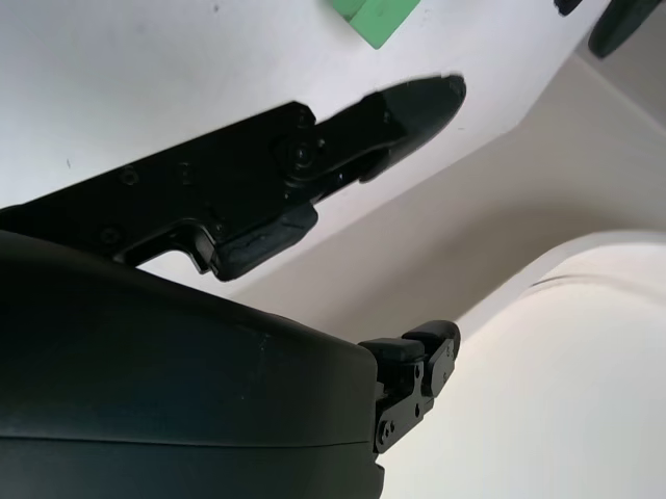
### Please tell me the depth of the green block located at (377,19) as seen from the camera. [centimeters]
Approximately 27 centimeters

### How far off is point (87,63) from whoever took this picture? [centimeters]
Approximately 23 centimeters

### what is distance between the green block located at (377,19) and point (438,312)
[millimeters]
Approximately 734 millimeters

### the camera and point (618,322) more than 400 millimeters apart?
Yep

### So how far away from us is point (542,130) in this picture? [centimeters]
Approximately 115 centimeters

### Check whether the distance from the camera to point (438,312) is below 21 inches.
Nope

